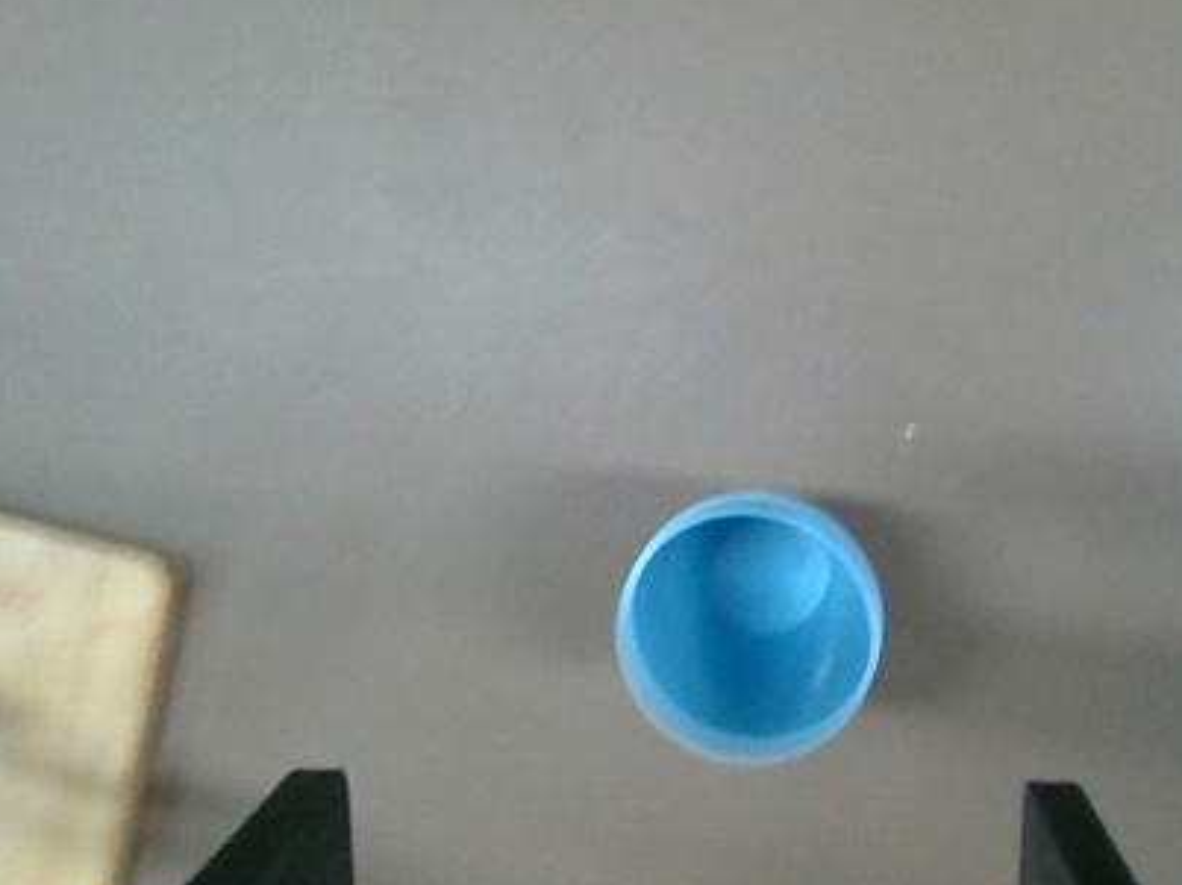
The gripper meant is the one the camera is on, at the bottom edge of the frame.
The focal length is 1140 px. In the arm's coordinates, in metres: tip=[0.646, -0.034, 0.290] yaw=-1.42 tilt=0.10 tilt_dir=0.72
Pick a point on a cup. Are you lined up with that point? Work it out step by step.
Cup: pixel (754, 621)
Going straight down, the gripper lands at: (775, 573)
Offset right in the picture ≈ -0.008 m
Offset up in the picture ≈ -0.019 m
Picture right, in the arm's axes = (cos(yaw), sin(yaw)) = (cos(-1.42), sin(-1.42)) = (0.150, -0.989)
Picture up, in the arm's axes = (-sin(yaw), cos(yaw)) = (0.989, 0.150)
Move = offset right × picture right + offset up × picture up = -0.008 × (0.150, -0.989) + (-0.019) × (0.989, 0.150) = (-0.020, 0.005) m
Goal = tip + move = (0.646, -0.034) + (-0.020, 0.005) = (0.626, -0.029) m
Length of the move = √((-0.020)² + 0.005²) = 0.021 m
Lined up (within 0.02 m)? 0.021 ≥ 0.02, so no
